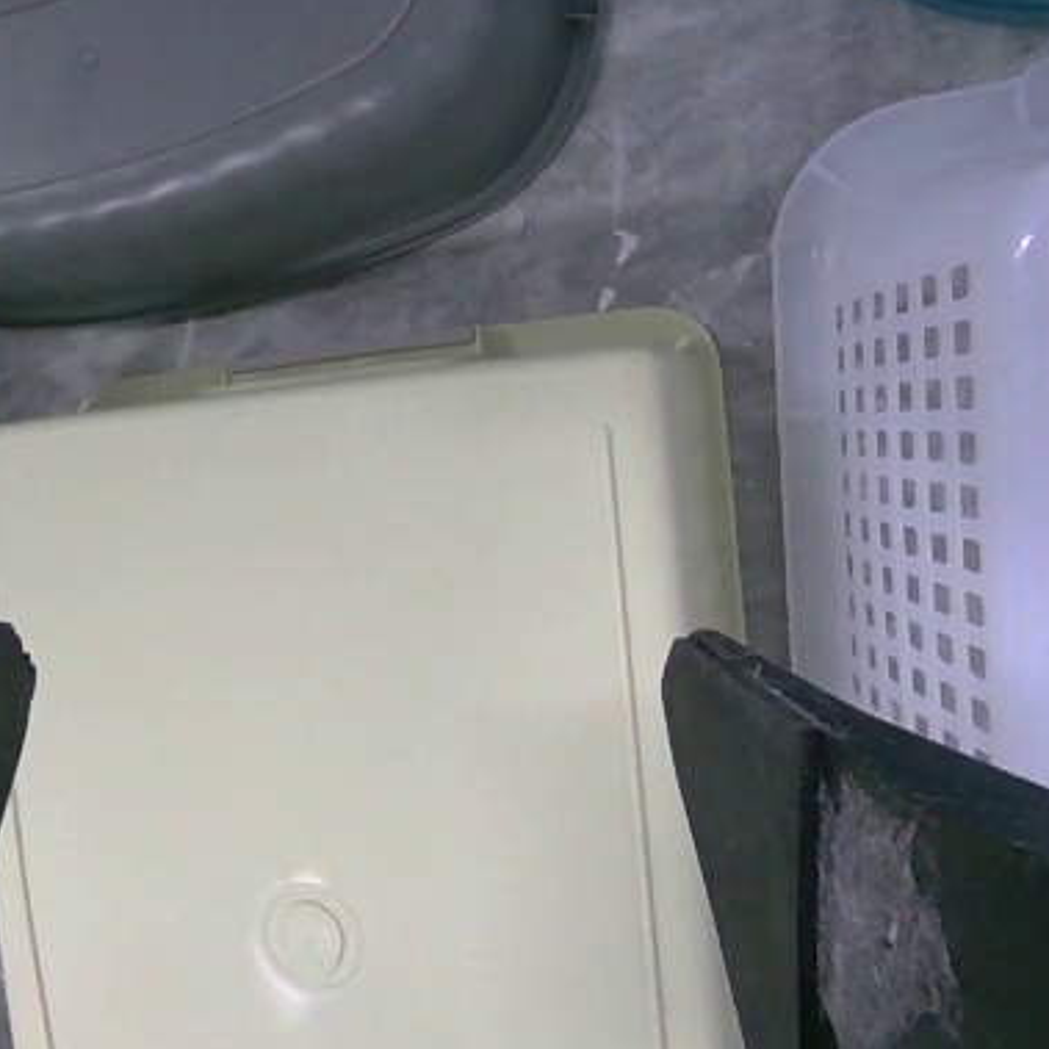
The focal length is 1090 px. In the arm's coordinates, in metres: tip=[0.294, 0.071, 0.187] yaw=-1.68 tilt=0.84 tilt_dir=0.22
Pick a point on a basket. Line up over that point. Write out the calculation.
Basket: at (1014, 267)
Where the gripper would land: (523, 553)
Error right in the image ≈ 0.089 m
Error up in the image ≈ 0.056 m
Image right, in the arm's axes = (cos(yaw), sin(yaw)) = (cos(-1.68), sin(-1.68)) = (-0.109, -0.994)
Image up, in the arm's axes = (-sin(yaw), cos(yaw)) = (0.994, -0.109)
Move = error right · image right + error up · image up = 0.089 · (-0.109, -0.994) + 0.056 · (0.994, -0.109) = (0.046, -0.095) m
Goal = tip + move = (0.294, 0.071) + (0.046, -0.095) = (0.340, -0.024) m
Length of the move = √(0.046² + (-0.095)²) = 0.106 m
Lined up to begin with (within 0.02 m)? 0.106 ≥ 0.02, so no
